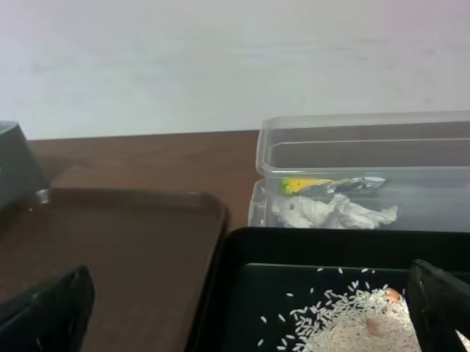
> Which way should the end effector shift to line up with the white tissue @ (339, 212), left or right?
It's right for the white tissue @ (339, 212).
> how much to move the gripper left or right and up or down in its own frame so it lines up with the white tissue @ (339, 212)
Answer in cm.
It's 9.3 cm right and 9.2 cm down in the gripper's frame.
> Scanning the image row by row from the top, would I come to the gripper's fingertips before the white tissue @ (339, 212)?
No.
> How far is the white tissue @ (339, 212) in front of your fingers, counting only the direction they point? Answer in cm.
19.6 cm.
